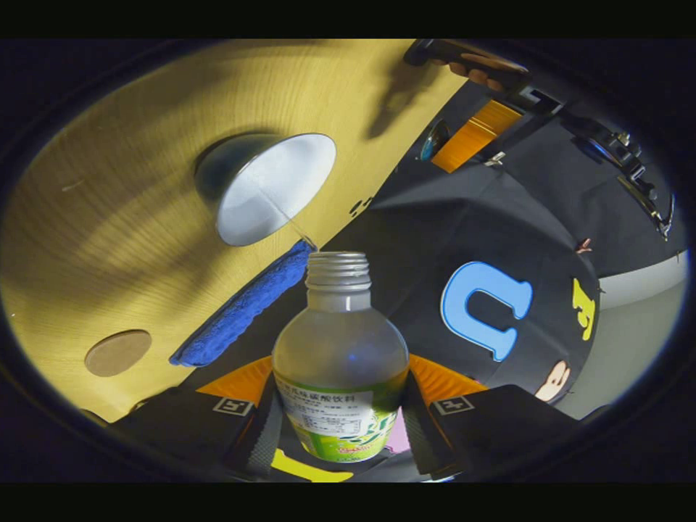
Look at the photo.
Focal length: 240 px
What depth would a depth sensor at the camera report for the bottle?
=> The z-distance from the camera to the bottle is 7.7 centimeters.
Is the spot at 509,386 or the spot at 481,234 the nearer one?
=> Weighing the spot at 509,386 against the spot at 481,234 for camera distance, the nearer is the spot at 509,386.
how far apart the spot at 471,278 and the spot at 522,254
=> The vector from the spot at 471,278 to the spot at 522,254 has a length of 19.2 centimeters.
